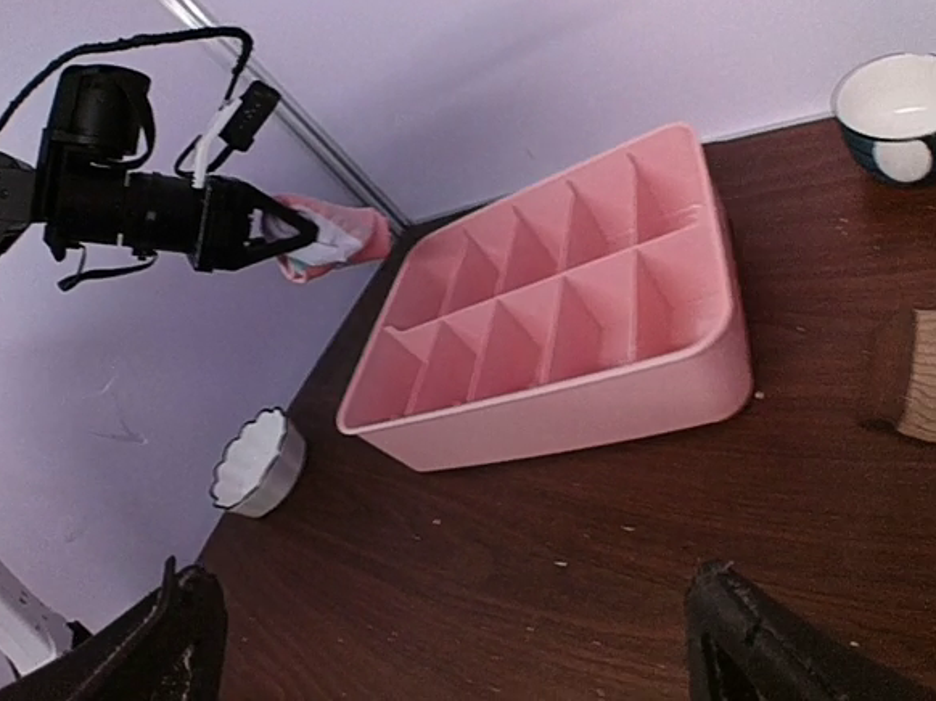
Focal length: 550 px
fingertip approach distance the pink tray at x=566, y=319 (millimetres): 291
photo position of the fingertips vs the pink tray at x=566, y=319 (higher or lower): lower
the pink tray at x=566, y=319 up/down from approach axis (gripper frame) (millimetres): 73 down
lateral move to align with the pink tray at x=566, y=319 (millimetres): 86 right
